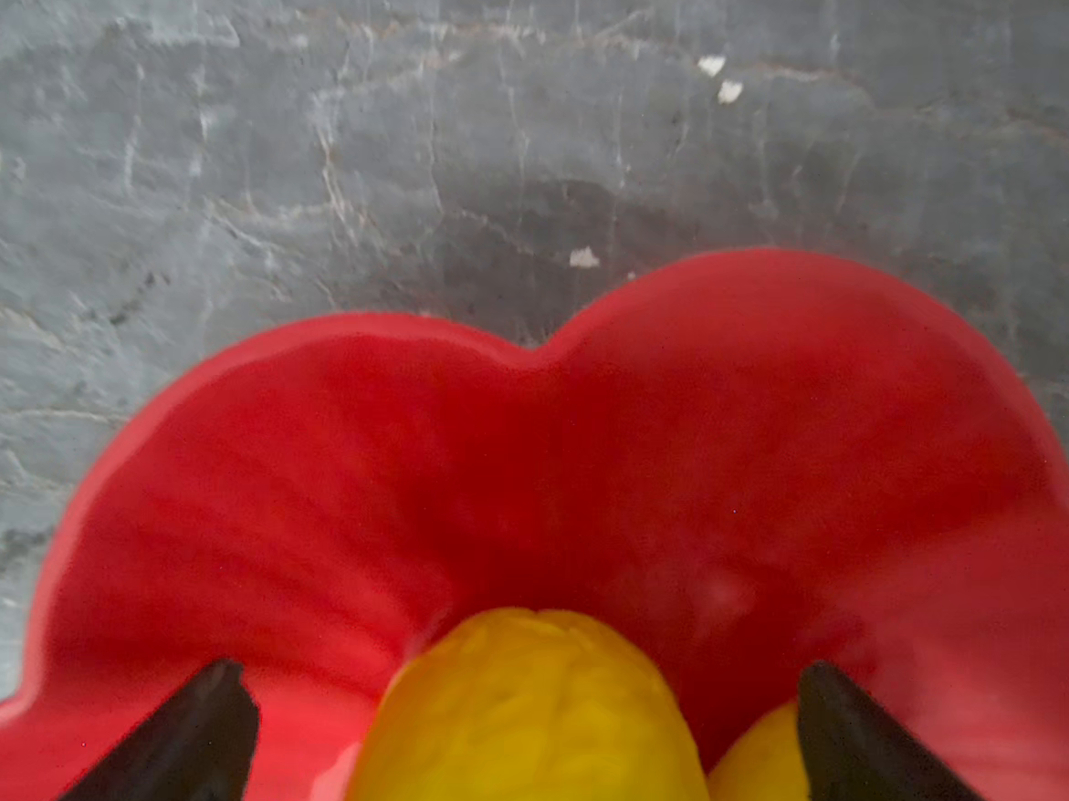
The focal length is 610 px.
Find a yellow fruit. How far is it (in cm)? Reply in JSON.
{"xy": [519, 768], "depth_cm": 8.2}
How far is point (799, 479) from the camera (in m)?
0.115
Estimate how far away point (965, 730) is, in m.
0.126
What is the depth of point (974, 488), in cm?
10.4
